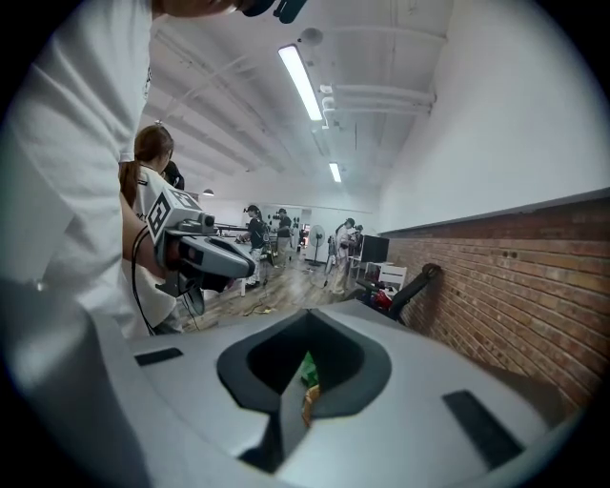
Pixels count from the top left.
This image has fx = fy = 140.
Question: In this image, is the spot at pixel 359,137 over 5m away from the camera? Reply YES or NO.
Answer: NO

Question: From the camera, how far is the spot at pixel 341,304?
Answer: 0.81m

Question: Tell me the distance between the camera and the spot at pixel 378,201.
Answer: 4.48m

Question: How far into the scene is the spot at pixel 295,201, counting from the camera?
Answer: 5.34m

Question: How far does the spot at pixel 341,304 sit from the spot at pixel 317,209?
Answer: 4.61m

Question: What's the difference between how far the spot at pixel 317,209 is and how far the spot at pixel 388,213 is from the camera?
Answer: 1.94m

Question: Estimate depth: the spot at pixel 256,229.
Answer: 2.59m

